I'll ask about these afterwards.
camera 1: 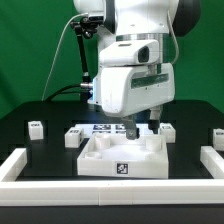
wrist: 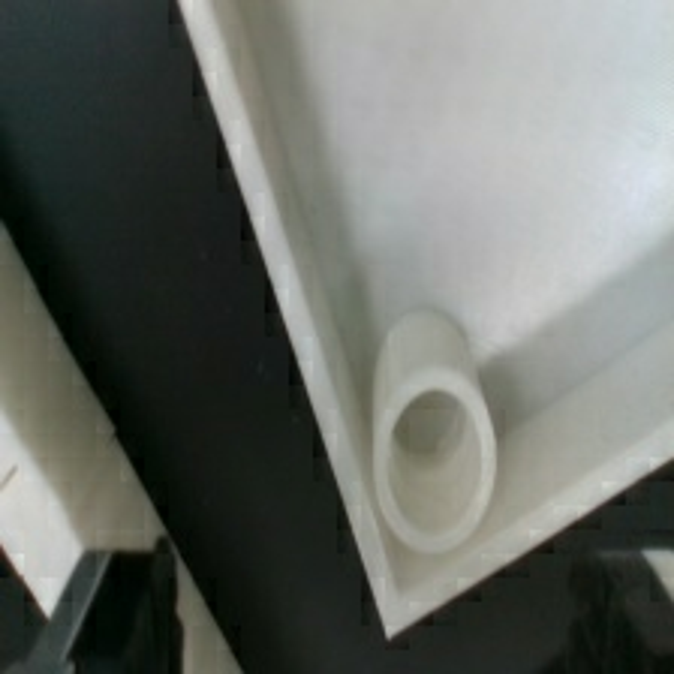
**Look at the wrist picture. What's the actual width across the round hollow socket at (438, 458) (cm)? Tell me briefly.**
The width of the round hollow socket at (438, 458) is 3.1 cm.

